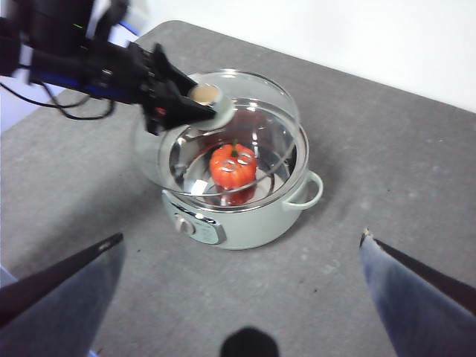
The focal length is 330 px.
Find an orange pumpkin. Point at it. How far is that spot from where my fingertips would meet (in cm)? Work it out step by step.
Where the fingertips would meet: pixel (243, 242), depth: about 13.4 cm
Orange pumpkin: pixel (232, 167), depth: about 53.6 cm
Forward = object depth - fingertip depth = 53.6 - 13.4 = 40.2 cm
Right of the fingertips: about -1.8 cm
Down from the fingertips: about -4.1 cm
Straight-line distance = sqrt(forward^2 + right^2 + down^2) = sqrt(40.2^2 + (-1.8)^2 + (-4.1)^2) = 40.4 cm
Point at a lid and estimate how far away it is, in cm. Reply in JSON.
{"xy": [245, 100], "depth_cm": 57.1}
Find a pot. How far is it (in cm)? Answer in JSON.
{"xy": [245, 219], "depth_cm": 46.9}
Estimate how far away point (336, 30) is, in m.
0.77
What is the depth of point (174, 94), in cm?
40.9
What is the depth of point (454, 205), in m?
0.59
